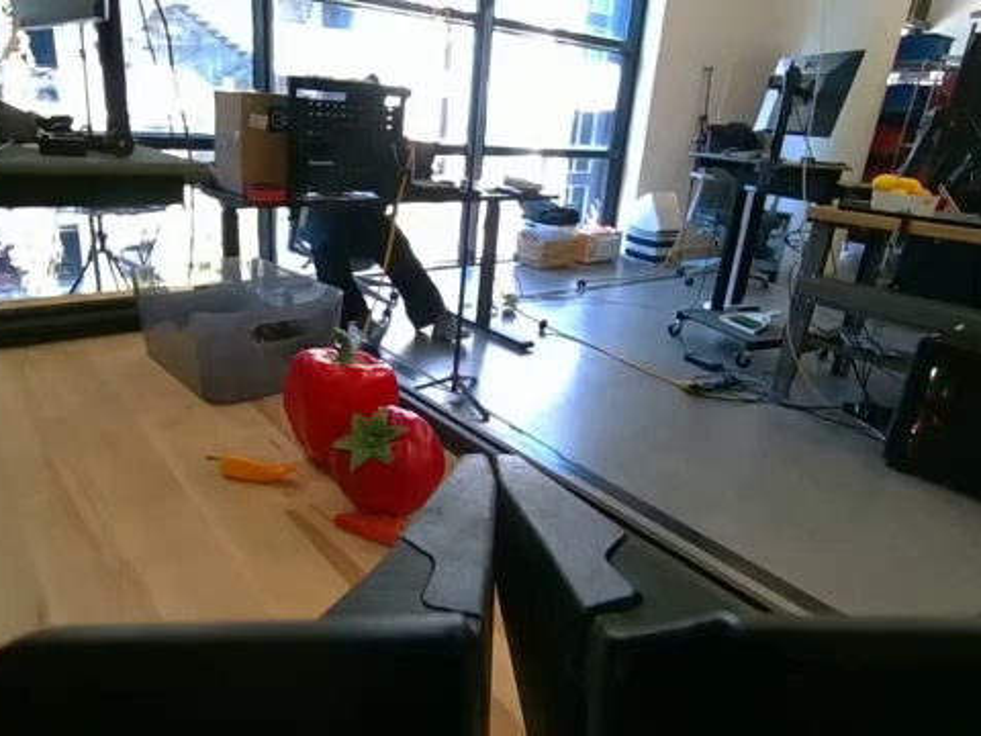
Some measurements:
Query: Fingertips to the red bell pepper seen at x=342, y=385: how far? Give it in meters.
Result: 0.349 m
